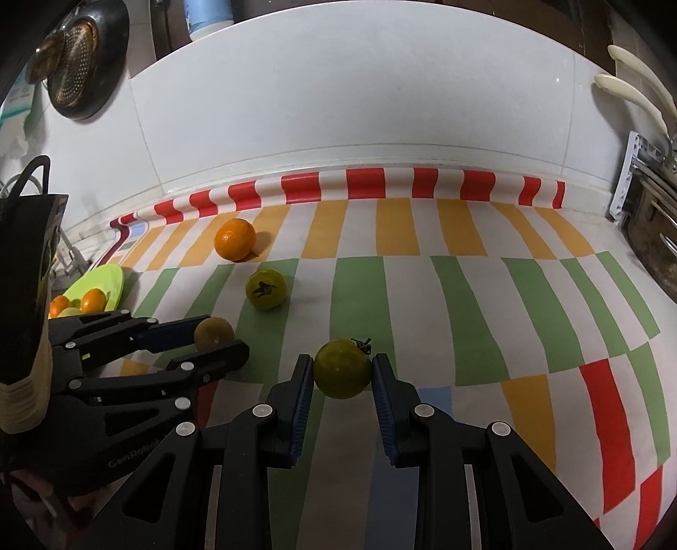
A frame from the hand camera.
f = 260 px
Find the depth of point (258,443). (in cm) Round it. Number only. 6
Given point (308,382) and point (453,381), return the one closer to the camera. point (308,382)
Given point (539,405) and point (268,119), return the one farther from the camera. point (268,119)
